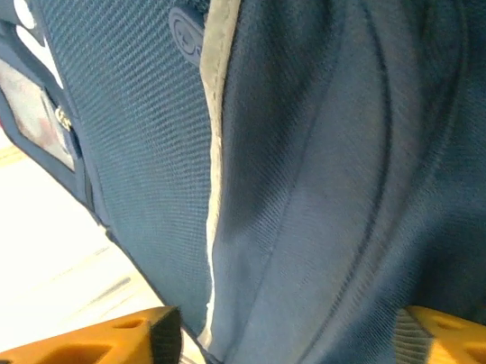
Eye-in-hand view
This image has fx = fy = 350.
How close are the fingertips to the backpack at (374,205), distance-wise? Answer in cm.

Close to 4.0 centimeters.

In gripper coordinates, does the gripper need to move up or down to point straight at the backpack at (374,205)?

It's up in the gripper's frame.

